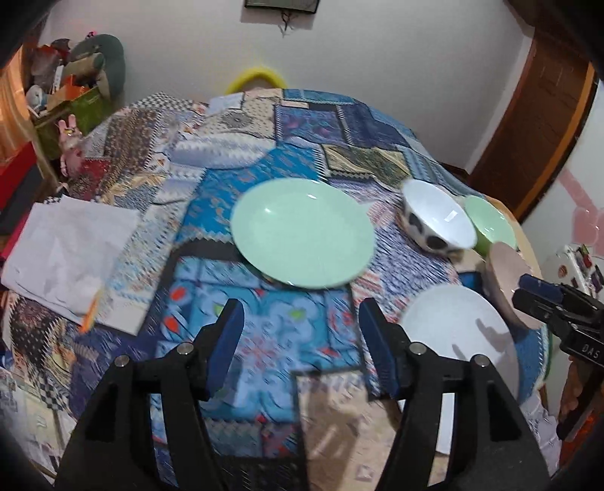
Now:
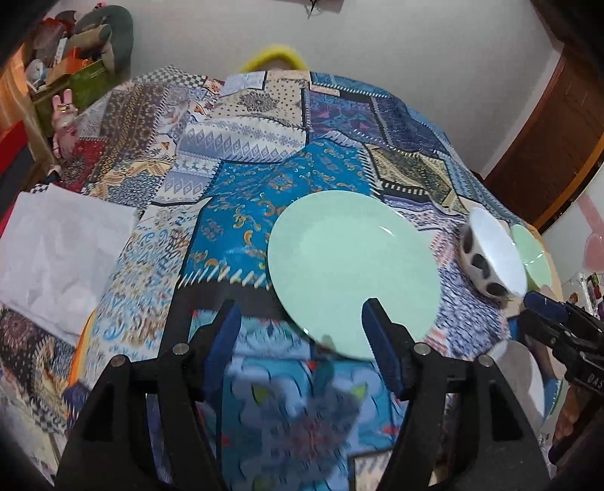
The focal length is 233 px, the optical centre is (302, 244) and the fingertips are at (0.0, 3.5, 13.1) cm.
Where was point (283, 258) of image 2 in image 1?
[243, 222]
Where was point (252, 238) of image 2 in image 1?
[223, 213]
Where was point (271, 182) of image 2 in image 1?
[240, 178]
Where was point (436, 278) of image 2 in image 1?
[371, 235]
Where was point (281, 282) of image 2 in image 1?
[240, 238]
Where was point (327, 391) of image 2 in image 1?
[271, 312]
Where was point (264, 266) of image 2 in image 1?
[228, 229]
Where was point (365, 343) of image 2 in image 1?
[301, 277]
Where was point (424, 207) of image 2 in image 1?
[369, 186]
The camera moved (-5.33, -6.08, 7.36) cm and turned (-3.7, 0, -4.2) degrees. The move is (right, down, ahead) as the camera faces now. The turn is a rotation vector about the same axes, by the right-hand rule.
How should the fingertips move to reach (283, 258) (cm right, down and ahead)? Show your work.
In image 1: (243, 222)
Lens distortion: small
Without the rotation = (243, 222) rotated by (3.7, 0, 4.2) degrees = (245, 202)
Shift in y = 202 - 258 = -56 px
Pixels from centre = 202 - 244 = -42 px
Depth = (focal length × move down - pixels from centre × move ahead) / shift = (233 × (-6.08) - (-42) × 7.36) / (-56) = (-1416.64 - (-309.12)) / (-56) = -1107.52 / (-56) = 19.8 cm
Right of the camera = (x - centre x) × depth / focal length = (283 - 302) × 19.8 / 233 = -1.6 cm
Down from the camera = (y - centre y) × depth / focal length = (258 - 244) × 19.8 / 233 = 1.2 cm
From the fingertips = (right, down, depth) - fingertips = (-1.6, 1.2, 19.8) - (0.0, 3.5, 13.1) = (-1.6, -2.3, 6.7) cm
Between the fingers? no
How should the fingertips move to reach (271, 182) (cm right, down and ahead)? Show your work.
In image 1: (240, 178)
Lens distortion: too large to triangulate
Depth by eye ≈ 25.2 cm
Right of the camera = (x - centre x) × depth / focal length = (271 - 302) × 25.2 / 233 = -3.4 cm
Down from the camera = (y - centre y) × depth / focal length = (182 - 244) × 25.2 / 233 = -6.7 cm
From the fingertips = (right, down, depth) - fingertips = (-3.4, -6.7, 25.2) - (0.0, 3.5, 13.1) = (-3.4, -10.2, 12.1) cm
Between the fingers? no
